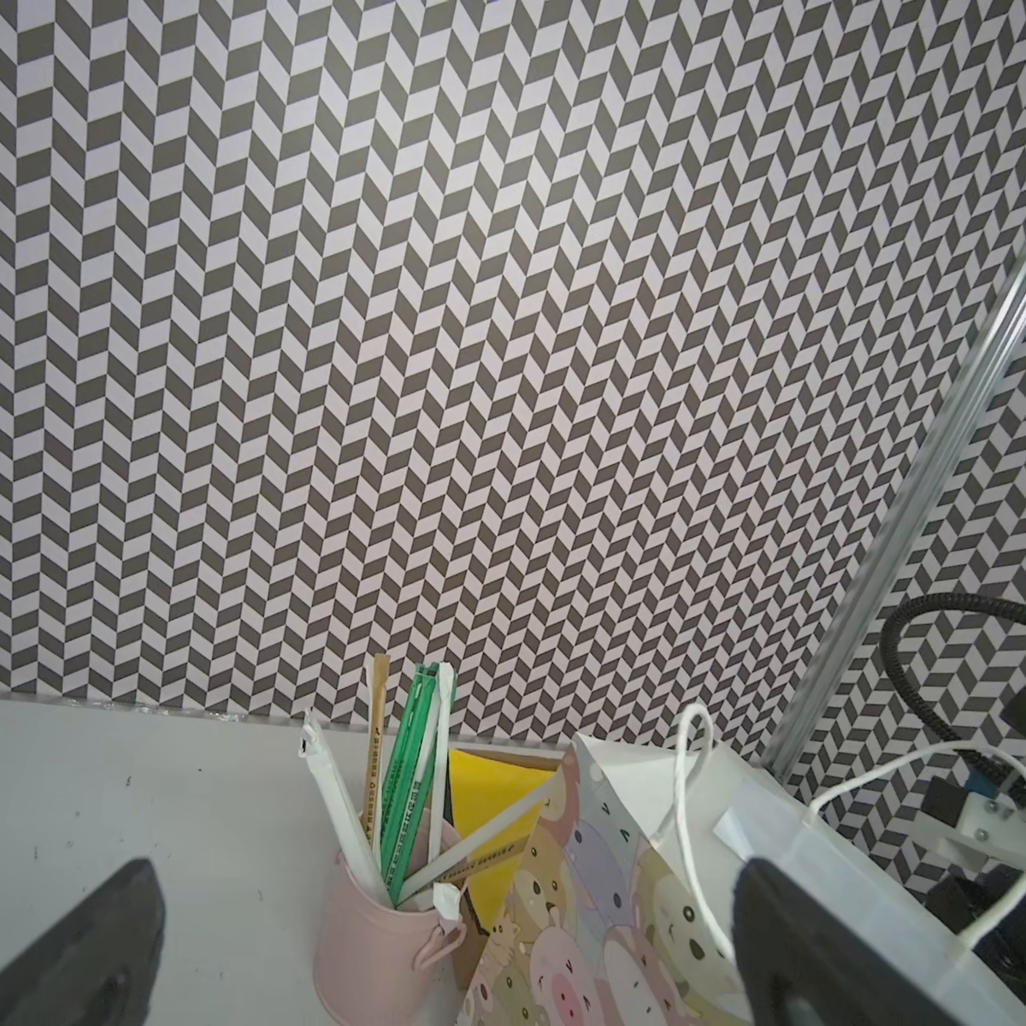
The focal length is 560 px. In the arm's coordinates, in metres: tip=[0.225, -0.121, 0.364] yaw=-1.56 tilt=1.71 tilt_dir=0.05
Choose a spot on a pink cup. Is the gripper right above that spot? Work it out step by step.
Pink cup: pixel (381, 949)
Where the gripper would land: below the image
Gap right in the image: about 0.042 m
Gap up in the image: about 0.215 m
Image right, in the arm's axes = (cos(yaw), sin(yaw)) = (cos(-1.56), sin(-1.56)) = (0.011, -1.000)
Image up, in the arm's axes = (-sin(yaw), cos(yaw)) = (1.000, 0.011)
Move = gap right * image right + gap up * image up = 0.042 * (0.011, -1.000) + 0.215 * (1.000, 0.011) = (0.215, -0.040) m
Goal = tip + move = (0.225, -0.121) + (0.215, -0.040) = (0.440, -0.161) m
Length of the move = sqrt(0.215^2 + (-0.040)^2) = 0.219 m
Lined up (within 0.02 m)? 0.219 >= 0.02, so no
